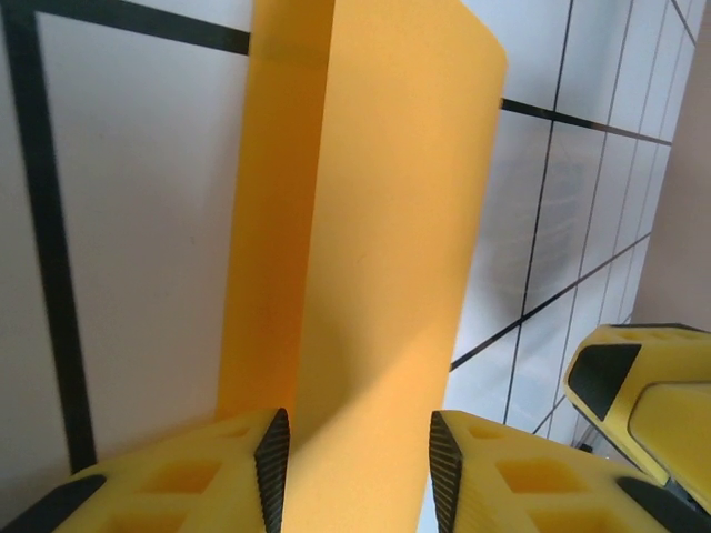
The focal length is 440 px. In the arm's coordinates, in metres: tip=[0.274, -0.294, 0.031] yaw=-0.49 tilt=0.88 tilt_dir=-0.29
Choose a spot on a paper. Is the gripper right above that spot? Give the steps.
Paper: pixel (366, 222)
Spot straight below the gripper: (313, 403)
Offset right in the image ≈ 0.019 m
Offset up in the image ≈ 0.039 m
Image right, in the arm's axes = (cos(yaw), sin(yaw)) = (cos(-0.49), sin(-0.49)) = (0.882, -0.471)
Image up, in the arm's axes = (-sin(yaw), cos(yaw)) = (0.471, 0.882)
Move = offset right · image right + offset up · image up = 0.019 · (0.882, -0.471) + 0.039 · (0.471, 0.882) = (0.035, 0.025) m
New position = tip + move = (0.274, -0.294) + (0.035, 0.025) = (0.309, -0.269) m
Distance to move = √(0.035² + 0.025²) = 0.043 m
Lined up (within 0.02 m)? 0.043 ≥ 0.02, so no
